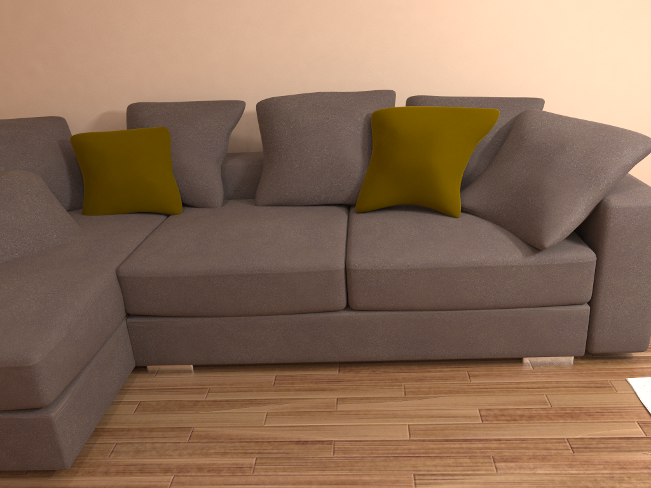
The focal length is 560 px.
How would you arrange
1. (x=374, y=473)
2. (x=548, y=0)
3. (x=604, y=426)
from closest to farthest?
(x=374, y=473) → (x=604, y=426) → (x=548, y=0)

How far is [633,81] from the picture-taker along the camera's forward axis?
3.37m

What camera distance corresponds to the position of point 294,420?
2.27 m

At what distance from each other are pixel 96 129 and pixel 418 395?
2.68 metres

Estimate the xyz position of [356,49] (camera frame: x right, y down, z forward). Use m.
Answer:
(0.19, -1.17, 3.40)

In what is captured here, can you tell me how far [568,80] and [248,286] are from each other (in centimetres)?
236

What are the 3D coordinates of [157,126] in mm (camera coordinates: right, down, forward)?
(-953, -668, 3195)

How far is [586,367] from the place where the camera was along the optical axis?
247cm

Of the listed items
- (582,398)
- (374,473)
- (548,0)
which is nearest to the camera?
(374,473)

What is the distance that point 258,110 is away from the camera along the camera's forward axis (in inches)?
123

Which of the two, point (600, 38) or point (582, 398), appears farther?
point (600, 38)

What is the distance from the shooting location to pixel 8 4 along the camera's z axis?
342cm

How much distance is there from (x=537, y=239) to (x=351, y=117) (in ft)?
3.90

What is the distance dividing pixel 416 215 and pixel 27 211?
182 cm

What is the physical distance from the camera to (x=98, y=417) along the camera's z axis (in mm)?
2249

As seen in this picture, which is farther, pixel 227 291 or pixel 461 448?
pixel 227 291

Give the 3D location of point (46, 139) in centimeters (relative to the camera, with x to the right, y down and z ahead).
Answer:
(-157, -59, 317)

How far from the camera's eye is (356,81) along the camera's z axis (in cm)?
347

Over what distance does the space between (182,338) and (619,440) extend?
1804 millimetres

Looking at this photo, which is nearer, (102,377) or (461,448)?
(461,448)

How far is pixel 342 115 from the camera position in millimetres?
2963

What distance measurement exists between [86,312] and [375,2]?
2350mm

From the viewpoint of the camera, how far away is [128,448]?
86.0 inches
